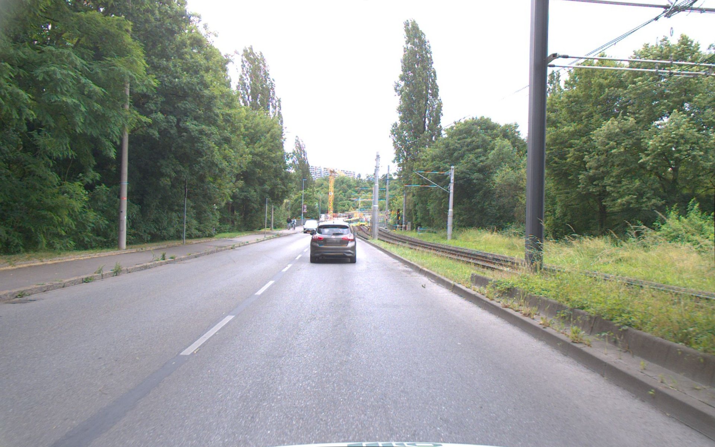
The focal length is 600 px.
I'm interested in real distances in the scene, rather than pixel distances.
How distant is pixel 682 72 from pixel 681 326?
9826 millimetres

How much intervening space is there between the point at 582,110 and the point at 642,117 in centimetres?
534

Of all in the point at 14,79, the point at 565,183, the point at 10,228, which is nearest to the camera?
the point at 14,79

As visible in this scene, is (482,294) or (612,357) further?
(482,294)

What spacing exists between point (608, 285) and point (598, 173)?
29858 mm

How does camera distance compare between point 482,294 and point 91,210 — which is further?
point 91,210

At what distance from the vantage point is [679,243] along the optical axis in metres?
5.56

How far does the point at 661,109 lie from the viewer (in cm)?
3450

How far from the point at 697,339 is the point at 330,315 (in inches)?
232

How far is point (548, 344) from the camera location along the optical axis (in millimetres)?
7815

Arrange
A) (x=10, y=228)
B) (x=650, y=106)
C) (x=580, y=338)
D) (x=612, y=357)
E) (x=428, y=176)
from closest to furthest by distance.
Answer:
1. (x=612, y=357)
2. (x=580, y=338)
3. (x=10, y=228)
4. (x=650, y=106)
5. (x=428, y=176)

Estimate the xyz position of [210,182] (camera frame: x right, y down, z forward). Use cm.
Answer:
(-978, -230, 3854)

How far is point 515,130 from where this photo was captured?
6526 centimetres

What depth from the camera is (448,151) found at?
215 ft

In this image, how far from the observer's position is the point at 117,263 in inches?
774

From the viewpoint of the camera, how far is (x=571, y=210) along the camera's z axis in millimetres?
47264

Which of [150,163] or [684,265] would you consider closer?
[684,265]

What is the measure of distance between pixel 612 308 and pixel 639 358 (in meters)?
1.26

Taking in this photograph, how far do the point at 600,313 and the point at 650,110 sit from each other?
115 feet

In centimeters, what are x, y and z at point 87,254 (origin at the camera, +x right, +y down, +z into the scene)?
(-971, 117, 2115)

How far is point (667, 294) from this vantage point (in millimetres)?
6436

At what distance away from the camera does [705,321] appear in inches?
219

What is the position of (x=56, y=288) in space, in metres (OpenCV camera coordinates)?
(-6.88, 1.47, 13.49)
